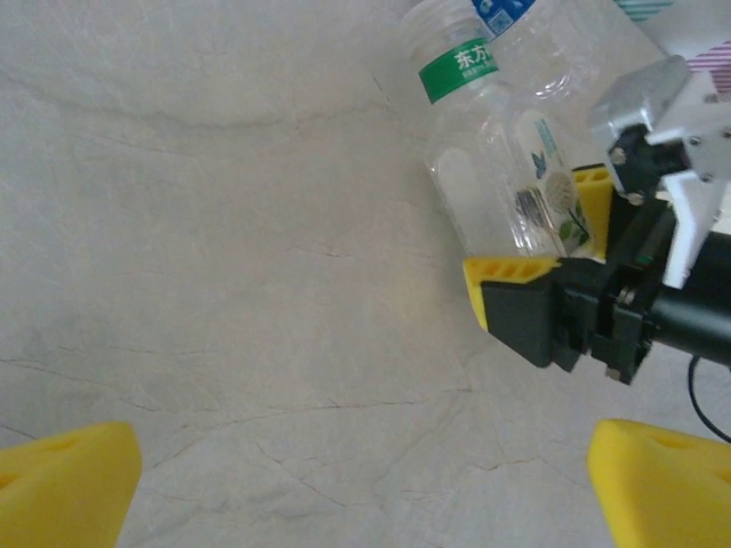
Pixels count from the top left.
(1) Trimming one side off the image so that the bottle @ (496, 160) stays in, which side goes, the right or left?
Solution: Left.
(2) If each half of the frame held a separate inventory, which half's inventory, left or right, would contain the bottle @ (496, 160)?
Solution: Right.
